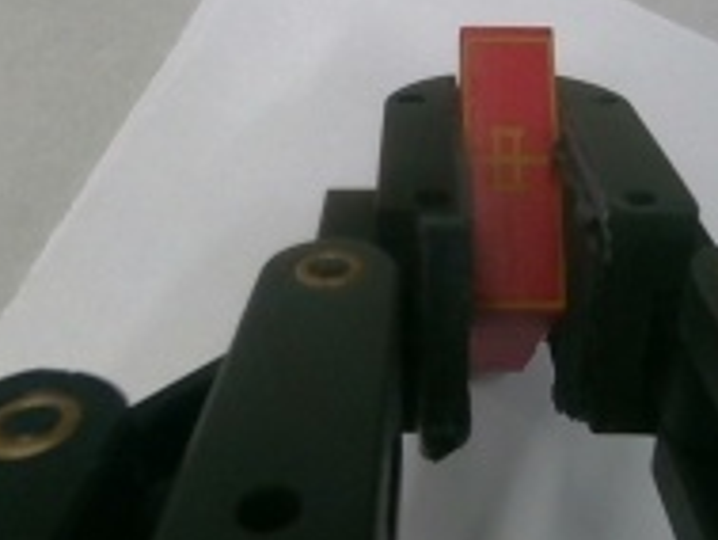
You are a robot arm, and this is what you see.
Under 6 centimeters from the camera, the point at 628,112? No
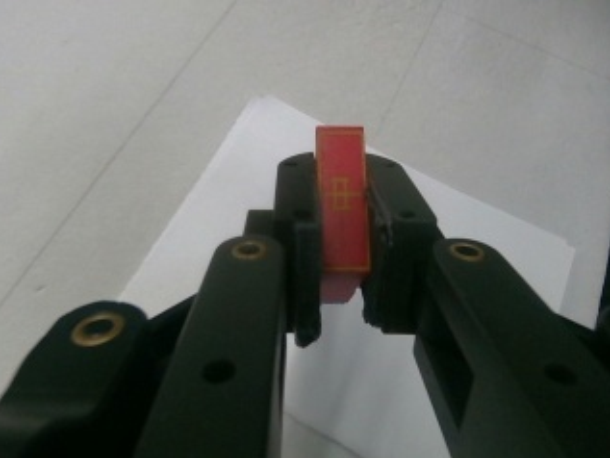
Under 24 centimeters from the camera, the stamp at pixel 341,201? Yes
